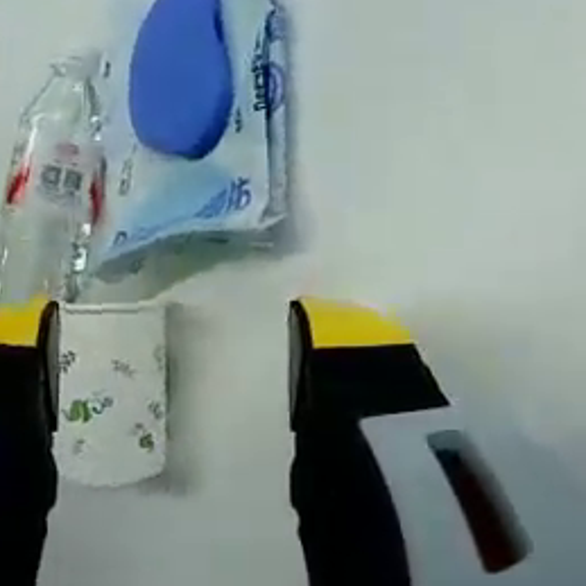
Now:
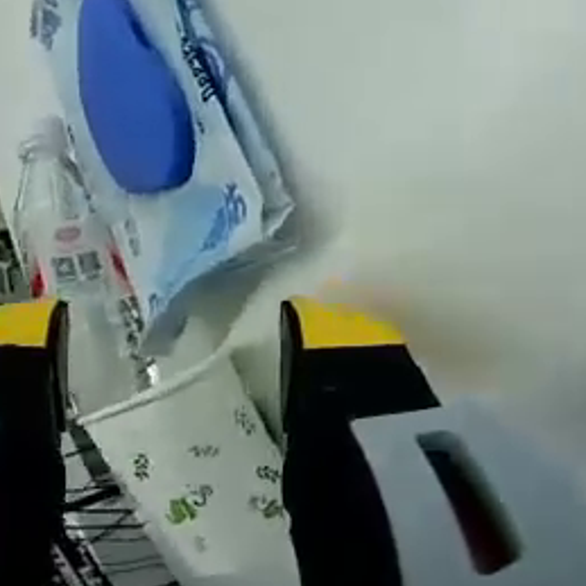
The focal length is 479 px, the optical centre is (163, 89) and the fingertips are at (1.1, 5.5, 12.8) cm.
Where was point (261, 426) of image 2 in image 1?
[164, 369]
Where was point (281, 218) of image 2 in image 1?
[273, 220]
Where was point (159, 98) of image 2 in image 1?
[210, 85]
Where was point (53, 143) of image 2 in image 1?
[86, 69]
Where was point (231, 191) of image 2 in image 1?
[242, 183]
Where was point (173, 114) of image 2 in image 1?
[216, 103]
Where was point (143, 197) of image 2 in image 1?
[152, 152]
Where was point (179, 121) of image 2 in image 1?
[219, 111]
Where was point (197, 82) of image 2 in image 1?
[255, 93]
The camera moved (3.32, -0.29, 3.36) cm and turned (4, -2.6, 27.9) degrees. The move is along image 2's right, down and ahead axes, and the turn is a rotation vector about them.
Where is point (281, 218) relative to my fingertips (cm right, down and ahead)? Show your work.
In image 1: (273, 220)
Lens distortion: small
Corrected for the turn = (273, 220) rotated by (-4, 2.6, -27.9) degrees = (356, 183)
Shift in x = 356 - 281 = 75 px
Pixels from centre = 356 - 163 = 193 px
Depth = (focal length · move right - pixels from centre · move ahead) / shift = (479 · 3.32 - 193 · 3.36) / 75 = (1590.28 - 648.48) / 75 = 941.8 / 75 = 12.6 cm
Right of the camera ≈ 3.3 cm
Down from the camera ≈ 3.6 cm
From the fingertips = (right, down, depth) - fingertips = (3.3, 3.6, 12.6) - (1.1, 5.5, 12.8) = (2.2, -1.9, -0.2) cm
Would the fingertips close on that exact spot? no
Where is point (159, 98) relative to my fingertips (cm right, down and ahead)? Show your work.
In image 1: (210, 85)
Lens distortion: small
Corrected for the turn = (210, 85) rotated by (-4, 2.6, -27.9) degrees = (232, 90)
Shift in x = 232 - 159 = 73 px
Pixels from centre = 232 - 163 = 69 px
Depth = (focal length · move right - pixels from centre · move ahead) / shift = (479 · 3.32 - 69 · 3.36) / 73 = (1590.28 - 231.84) / 73 = 1358.44 / 73 = 18.6 cm
Right of the camera = (x - centre x) · depth / focal length = (159 - 163) · 18.6 / 479 = -0.2 cm
Down from the camera = (y - centre y) · depth / focal length = (98 - 89) · 18.6 / 479 = 0.3 cm
From the fingertips = (right, down, depth) - fingertips = (-0.2, 0.3, 18.6) - (1.1, 5.5, 12.8) = (-1.3, -5.2, 5.8) cm
Would the fingertips close on that exact spot? no
